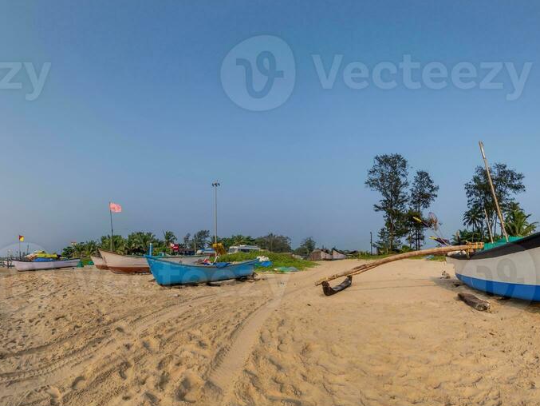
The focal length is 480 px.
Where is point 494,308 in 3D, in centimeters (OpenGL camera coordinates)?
(447, -209, -856)

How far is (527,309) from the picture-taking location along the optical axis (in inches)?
334

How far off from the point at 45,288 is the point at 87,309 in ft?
21.9

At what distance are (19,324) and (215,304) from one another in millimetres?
3468

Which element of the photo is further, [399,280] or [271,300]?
[399,280]

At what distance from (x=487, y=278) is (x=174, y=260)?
46.4 ft

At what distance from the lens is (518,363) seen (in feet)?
18.9

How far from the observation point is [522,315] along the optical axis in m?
7.99

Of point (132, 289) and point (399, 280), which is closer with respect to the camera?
point (399, 280)

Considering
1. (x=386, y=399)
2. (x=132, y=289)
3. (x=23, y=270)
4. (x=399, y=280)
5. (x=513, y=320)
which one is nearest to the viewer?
(x=386, y=399)

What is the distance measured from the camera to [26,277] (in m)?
29.5

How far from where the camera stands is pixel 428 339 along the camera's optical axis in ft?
22.9

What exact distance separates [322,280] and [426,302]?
537cm

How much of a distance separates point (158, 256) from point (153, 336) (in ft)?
40.7

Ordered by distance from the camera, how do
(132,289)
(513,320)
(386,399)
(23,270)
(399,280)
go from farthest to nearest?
(23,270), (132,289), (399,280), (513,320), (386,399)

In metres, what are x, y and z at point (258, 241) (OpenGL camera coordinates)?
(0.08, -5.66, -68.84)

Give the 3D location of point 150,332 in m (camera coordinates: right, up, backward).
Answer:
(-1.77, -2.30, -9.28)

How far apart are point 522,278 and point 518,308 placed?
746 millimetres

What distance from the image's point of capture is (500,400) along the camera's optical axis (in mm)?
4851

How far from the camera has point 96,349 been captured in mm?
8552

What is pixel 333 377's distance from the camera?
6.08m

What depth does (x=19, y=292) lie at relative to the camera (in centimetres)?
1848
